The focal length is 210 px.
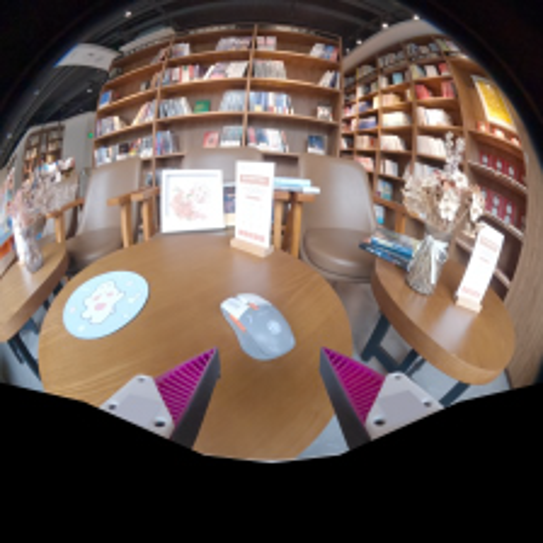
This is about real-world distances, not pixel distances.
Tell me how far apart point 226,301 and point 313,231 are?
2.583 feet

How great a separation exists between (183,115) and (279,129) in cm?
96.3

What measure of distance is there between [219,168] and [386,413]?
1132 millimetres

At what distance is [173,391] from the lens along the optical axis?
3.49 inches

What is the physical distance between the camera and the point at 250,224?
49.6cm

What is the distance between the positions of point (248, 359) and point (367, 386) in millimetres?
182

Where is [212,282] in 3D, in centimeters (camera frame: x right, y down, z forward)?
(-11.2, 2.2, 38.9)

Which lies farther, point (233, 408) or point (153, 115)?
point (153, 115)

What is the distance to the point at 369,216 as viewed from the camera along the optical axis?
3.644 ft

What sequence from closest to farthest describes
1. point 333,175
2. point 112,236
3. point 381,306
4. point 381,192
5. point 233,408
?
point 233,408, point 381,306, point 112,236, point 333,175, point 381,192

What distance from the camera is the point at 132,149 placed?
5.060ft

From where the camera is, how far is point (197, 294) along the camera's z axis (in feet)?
1.160

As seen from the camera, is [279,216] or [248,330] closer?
[248,330]

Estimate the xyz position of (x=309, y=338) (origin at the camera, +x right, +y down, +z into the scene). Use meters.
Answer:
(0.053, 0.096, 0.289)

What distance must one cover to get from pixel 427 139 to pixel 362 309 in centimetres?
190.3

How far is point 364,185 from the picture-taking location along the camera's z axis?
1.086m

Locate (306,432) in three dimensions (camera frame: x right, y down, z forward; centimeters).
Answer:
(3.5, 16.5, 16.6)

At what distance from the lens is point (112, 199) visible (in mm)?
635

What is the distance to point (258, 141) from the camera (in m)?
1.628

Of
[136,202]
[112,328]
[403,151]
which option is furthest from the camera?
[403,151]

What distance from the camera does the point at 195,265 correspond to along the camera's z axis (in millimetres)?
437

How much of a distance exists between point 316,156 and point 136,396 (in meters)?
1.232

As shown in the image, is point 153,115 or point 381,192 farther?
point 381,192
